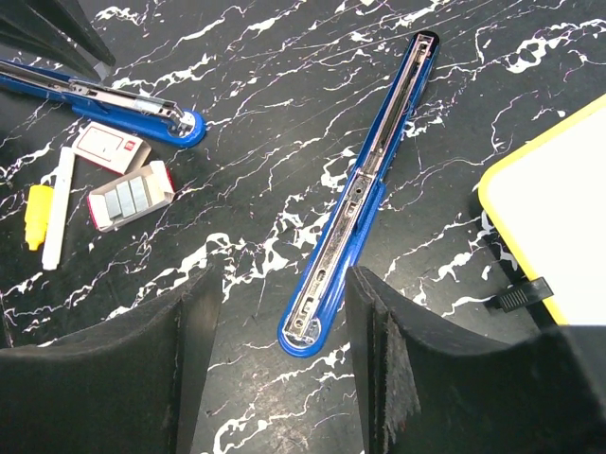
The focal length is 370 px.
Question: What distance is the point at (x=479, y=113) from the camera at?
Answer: 0.314m.

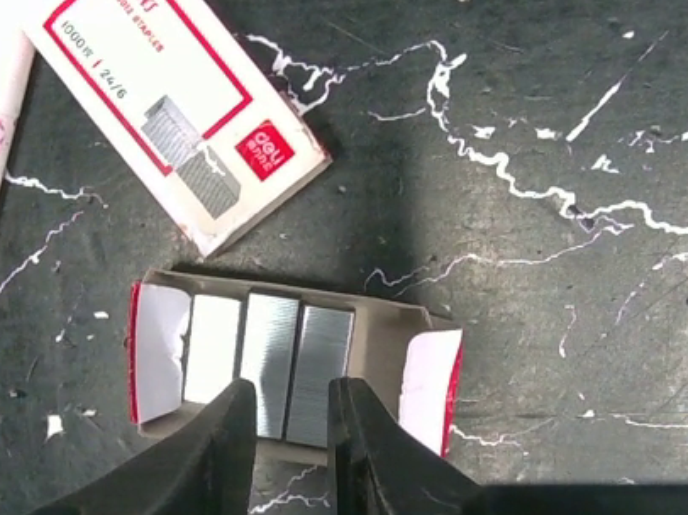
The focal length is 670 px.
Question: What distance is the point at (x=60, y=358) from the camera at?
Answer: 0.174m.

